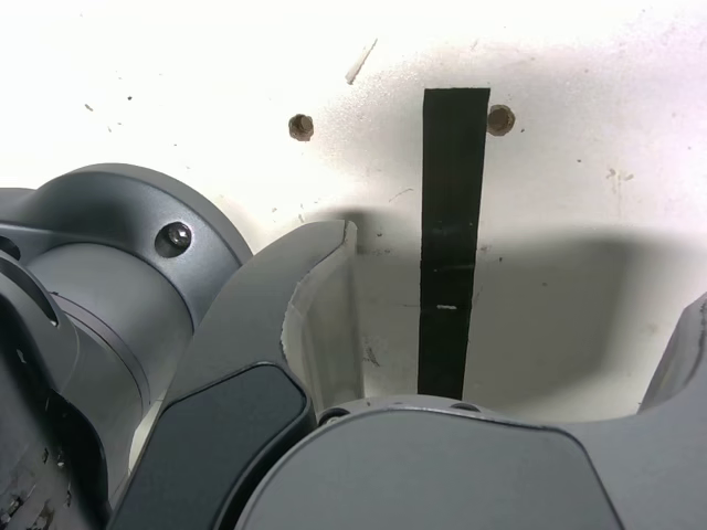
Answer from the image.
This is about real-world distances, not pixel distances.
Question: Work out how far the spot at pixel [515, 330] is from the spot at pixel [246, 81]. Tell me briefly.
Answer: About 5.3 inches apart.

Question: How far from the camera would you say the spot at pixel [246, 81] is? Tell me briefly.
Answer: About 5.5 inches from the camera.

Question: How much is the distance from the spot at pixel [157, 220] to the spot at pixel [152, 124]? Tell me briefly.
Answer: roughly 1.3 inches

Question: Find the real distance, not the image one, between the spot at pixel [529, 309] and the spot at pixel [80, 74]. Tell me briefly.
Answer: Just about 7.2 inches.

Question: If I'm looking through this camera, how far away is the spot at pixel [515, 330]? Tell me briefly.
Answer: I'd say 6.8 inches.

